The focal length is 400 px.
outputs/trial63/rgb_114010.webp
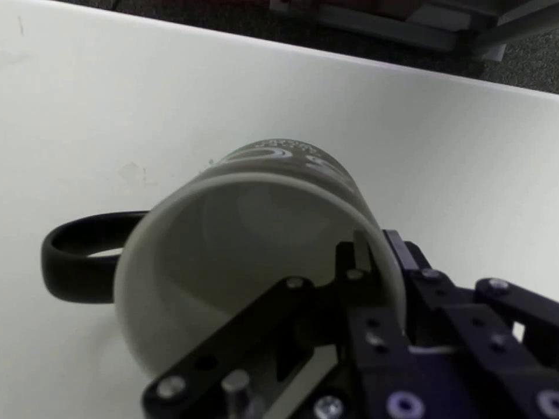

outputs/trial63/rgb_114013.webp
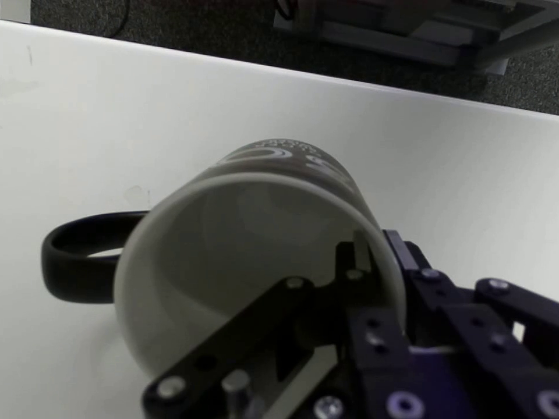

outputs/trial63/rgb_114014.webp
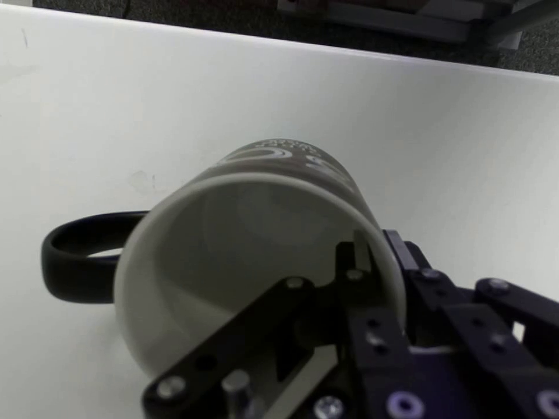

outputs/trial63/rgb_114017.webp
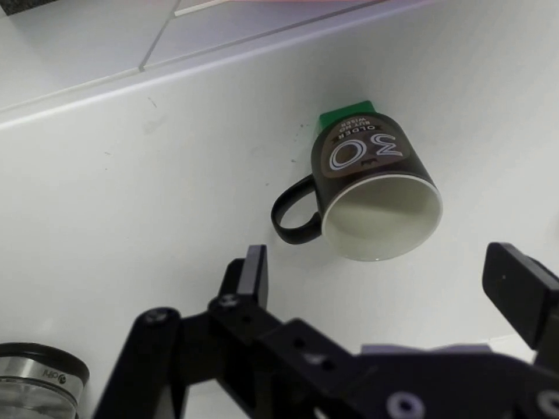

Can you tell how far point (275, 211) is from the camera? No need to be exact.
34 centimeters
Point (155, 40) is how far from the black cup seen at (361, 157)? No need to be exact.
26 centimeters
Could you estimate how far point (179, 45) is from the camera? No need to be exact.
38 centimeters
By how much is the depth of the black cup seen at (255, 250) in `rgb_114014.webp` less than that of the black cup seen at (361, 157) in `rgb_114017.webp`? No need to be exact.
8 centimeters
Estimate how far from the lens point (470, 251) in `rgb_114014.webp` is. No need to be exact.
26 centimeters
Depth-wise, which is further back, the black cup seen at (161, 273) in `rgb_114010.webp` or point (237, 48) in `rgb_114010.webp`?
point (237, 48) in `rgb_114010.webp`
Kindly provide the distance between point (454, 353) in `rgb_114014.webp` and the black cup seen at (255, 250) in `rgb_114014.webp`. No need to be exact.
13 centimeters
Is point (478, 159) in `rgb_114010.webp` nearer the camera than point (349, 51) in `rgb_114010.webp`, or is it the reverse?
point (478, 159) in `rgb_114010.webp`
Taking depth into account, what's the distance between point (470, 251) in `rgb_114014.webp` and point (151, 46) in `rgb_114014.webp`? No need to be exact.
24 centimeters
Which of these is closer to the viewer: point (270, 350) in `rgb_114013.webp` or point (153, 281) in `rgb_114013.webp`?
point (270, 350) in `rgb_114013.webp`
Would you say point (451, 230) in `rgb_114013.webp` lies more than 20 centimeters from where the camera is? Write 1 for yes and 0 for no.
1
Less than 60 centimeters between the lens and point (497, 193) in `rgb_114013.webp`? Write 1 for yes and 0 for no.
1
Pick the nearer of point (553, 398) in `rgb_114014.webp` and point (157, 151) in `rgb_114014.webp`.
point (553, 398) in `rgb_114014.webp`
